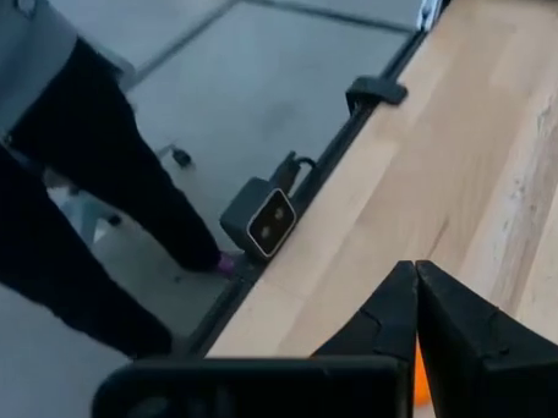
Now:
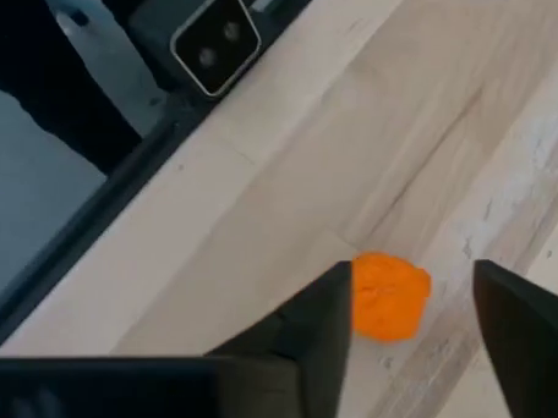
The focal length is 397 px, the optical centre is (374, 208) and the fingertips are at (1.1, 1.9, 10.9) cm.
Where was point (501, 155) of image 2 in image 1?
[471, 259]
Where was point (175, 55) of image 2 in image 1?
[249, 234]
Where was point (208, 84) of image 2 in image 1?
[266, 249]
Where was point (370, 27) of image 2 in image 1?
[364, 196]
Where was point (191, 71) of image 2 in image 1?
[257, 243]
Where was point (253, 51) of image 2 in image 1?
[291, 224]
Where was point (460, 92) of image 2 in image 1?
[434, 223]
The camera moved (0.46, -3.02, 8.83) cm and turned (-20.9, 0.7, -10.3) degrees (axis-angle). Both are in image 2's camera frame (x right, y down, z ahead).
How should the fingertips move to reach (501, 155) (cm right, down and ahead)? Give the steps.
In image 1: (471, 259)
Lens distortion: small
Without the rotation = (471, 259) rotated by (20.9, -0.7, 10.3) degrees = (469, 130)
Shift in x = 469 - 501 = -32 px
Pixels from centre = 469 - 374 = 95 px
Depth = (focal length · move right - pixels from centre · move ahead) / shift = (397 · 0.46 - 95 · 8.83) / (-32) = (182.62 - 838.85) / (-32) = -656.23 / (-32) = 20.5 cm
Right of the camera = (x - centre x) · depth / focal length = (501 - 374) · 20.5 / 397 = 6.6 cm
Down from the camera = (y - centre y) · depth / focal length = (155 - 208) · 20.5 / 397 = -2.7 cm
From the fingertips = (right, down, depth) - fingertips = (6.6, -2.7, 20.5) - (1.1, 1.9, 10.9) = (5.5, -4.6, 9.6) cm
Between the fingers? no
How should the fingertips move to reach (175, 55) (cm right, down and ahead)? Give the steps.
In image 1: (249, 234)
Lens distortion: small
Without the rotation = (249, 234) rotated by (20.9, -0.7, 10.3) degrees = (247, 61)
Shift in x = 247 - 175 = 72 px
Pixels from centre = 247 - 374 = -127 px
Depth = (focal length · move right - pixels from centre · move ahead) / shift = (397 · 0.46 - (-127) · 8.83) / 72 = (182.62 - (-1121.41)) / 72 = 1304.03 / 72 = 18.1 cm
Right of the camera = (x - centre x) · depth / focal length = (175 - 374) · 18.1 / 397 = -9.1 cm
Down from the camera = (y - centre y) · depth / focal length = (55 - 208) · 18.1 / 397 = -7.0 cm
From the fingertips = (right, down, depth) - fingertips = (-9.1, -7.0, 18.1) - (1.1, 1.9, 10.9) = (-10.2, -8.9, 7.2) cm
Between the fingers? no
